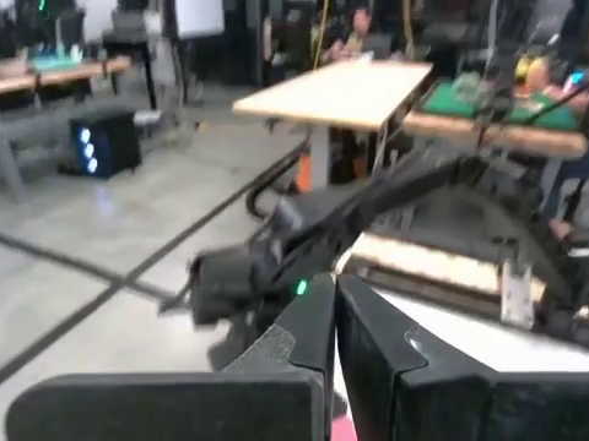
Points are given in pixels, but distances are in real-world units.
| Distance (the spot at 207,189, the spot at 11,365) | 1.9 m. |
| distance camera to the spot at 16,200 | 3.1 m. |
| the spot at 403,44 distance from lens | 3.7 m. |
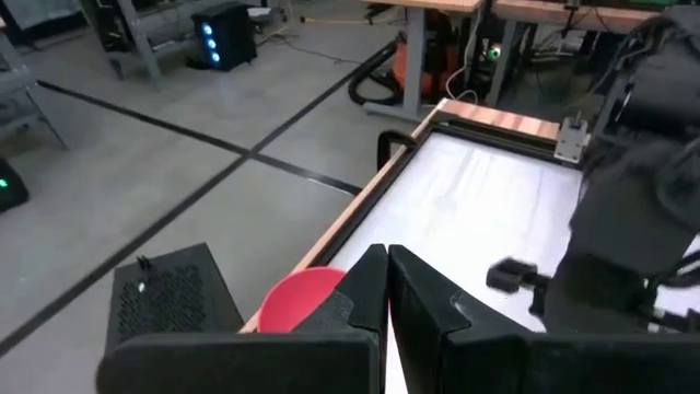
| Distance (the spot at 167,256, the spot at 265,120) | 2.0 m. |
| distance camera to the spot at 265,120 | 2.8 m. |
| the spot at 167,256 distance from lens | 1.0 m. |
